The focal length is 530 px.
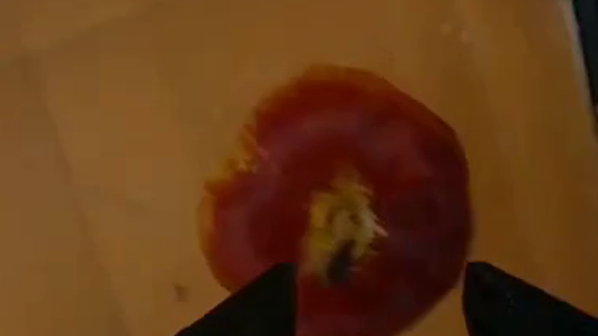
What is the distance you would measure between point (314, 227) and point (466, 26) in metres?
0.11

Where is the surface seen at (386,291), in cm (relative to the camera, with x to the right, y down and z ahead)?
(2.2, 3.1, 12.8)

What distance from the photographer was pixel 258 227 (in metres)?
0.13

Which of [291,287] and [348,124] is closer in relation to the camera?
[291,287]

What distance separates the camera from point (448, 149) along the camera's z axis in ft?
0.43

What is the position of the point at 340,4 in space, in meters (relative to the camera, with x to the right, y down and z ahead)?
(0.016, -0.060, 0.196)

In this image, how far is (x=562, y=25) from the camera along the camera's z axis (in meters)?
0.19

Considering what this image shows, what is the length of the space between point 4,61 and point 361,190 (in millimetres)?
162

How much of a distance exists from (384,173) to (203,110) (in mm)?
101

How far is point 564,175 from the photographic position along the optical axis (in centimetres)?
19.5

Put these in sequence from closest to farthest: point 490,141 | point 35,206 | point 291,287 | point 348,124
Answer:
point 291,287 → point 348,124 → point 490,141 → point 35,206

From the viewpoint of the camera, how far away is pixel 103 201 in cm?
21.5

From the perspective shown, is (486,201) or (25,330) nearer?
(486,201)

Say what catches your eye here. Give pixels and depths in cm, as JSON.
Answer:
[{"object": "red apple", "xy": [339, 207], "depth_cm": 12.6}]

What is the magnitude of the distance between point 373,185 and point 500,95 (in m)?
0.09

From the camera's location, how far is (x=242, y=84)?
20.4 cm

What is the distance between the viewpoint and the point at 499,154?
0.645 feet

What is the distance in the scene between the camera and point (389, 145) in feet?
0.42
